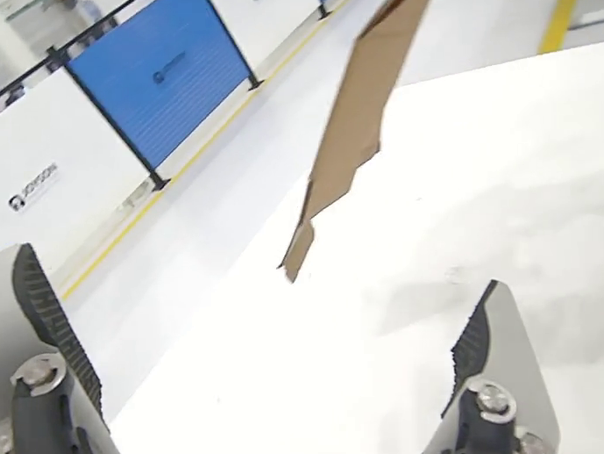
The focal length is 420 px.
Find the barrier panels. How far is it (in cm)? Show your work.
Pixel: (155, 64)
Endpoints: (129, 20), (205, 118)
Size in pixels = sqrt((205 - 129)^2 + (118 - 20)^2) = 124 px
Physical size: about 89.3 cm
Depth = focal length * physical size / size in pixels = 420 * 89.3 / 124 = 302.5 cm
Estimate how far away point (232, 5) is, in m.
3.532
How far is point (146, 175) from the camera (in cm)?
320.5
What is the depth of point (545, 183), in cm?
41.0
